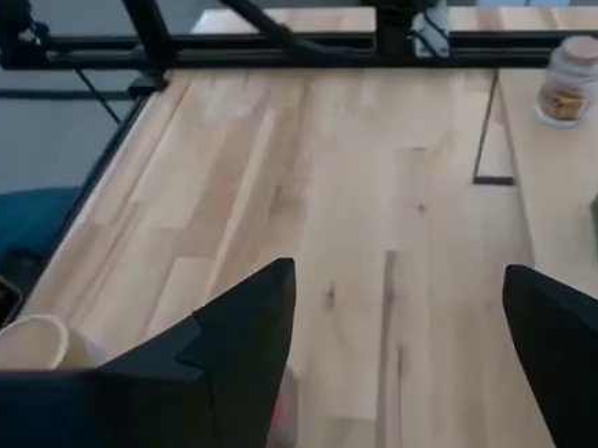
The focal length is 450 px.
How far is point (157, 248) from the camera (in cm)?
48.6
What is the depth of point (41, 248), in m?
0.502
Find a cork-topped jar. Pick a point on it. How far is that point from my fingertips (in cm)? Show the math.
Where the fingertips would meet: pixel (404, 280), depth ~ 10.9 cm
Cork-topped jar: pixel (580, 59), depth ~ 31.9 cm
Ahead = object depth - fingertip depth = 31.9 - 10.9 = 21.0 cm
Right of the fingertips ~ 14.8 cm
Down from the fingertips ~ -12.3 cm
Distance = sqrt(ahead**2 + right**2 + down**2) = sqrt(21.0**2 + 14.8**2 + (-12.3)**2) = 28.5 cm
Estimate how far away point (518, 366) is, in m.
0.383
